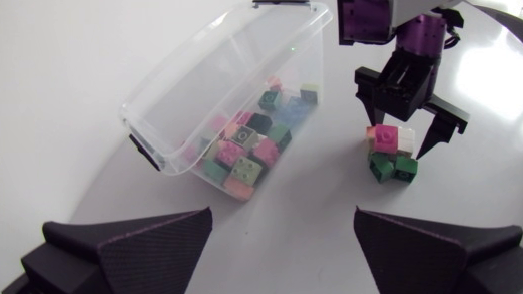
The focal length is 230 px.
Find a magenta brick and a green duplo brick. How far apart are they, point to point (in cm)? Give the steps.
Magenta brick: at (386, 132), depth ≈ 27.8 cm
Green duplo brick: at (382, 167), depth ≈ 28.3 cm
Offset across the image ≈ 4.5 cm
Depth offset = 28.3 - 27.8 = 0.5 cm
Distance = √(offset across the image² + depth offset²) = √(4.5² + 0.5²) = 4.5 cm
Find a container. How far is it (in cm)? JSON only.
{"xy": [214, 112], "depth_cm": 18.8}
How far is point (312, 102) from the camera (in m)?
0.367
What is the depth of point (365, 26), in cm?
19.2
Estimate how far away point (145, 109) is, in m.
0.282
